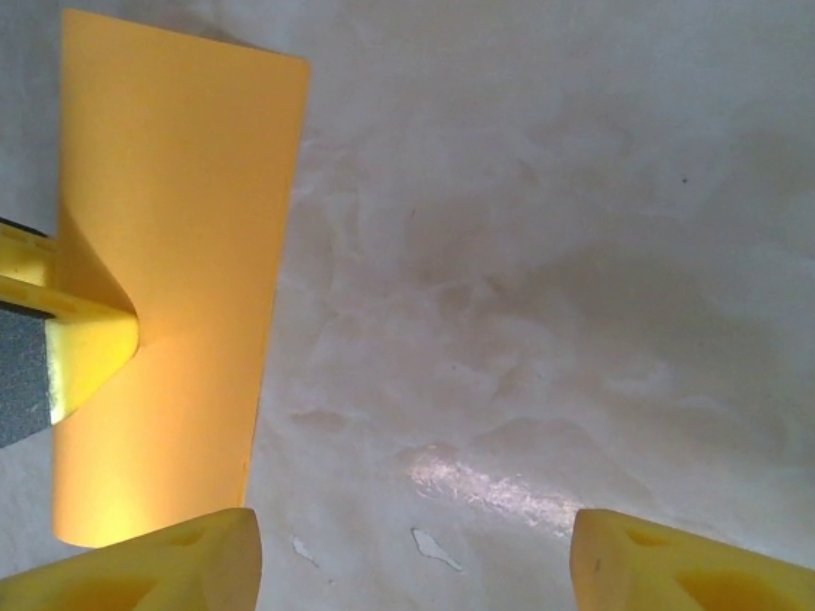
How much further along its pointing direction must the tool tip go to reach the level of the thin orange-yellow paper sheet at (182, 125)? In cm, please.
11.7 cm.
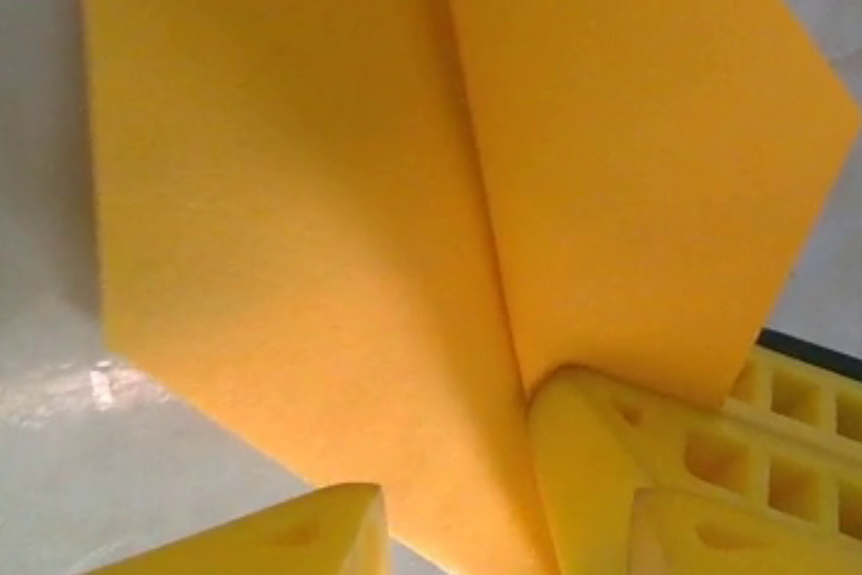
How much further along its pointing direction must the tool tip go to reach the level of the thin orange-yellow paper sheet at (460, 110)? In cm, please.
5.7 cm.
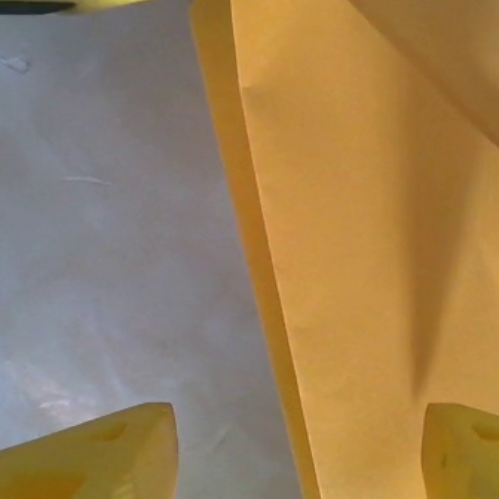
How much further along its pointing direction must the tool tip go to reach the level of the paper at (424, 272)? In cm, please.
2.7 cm.
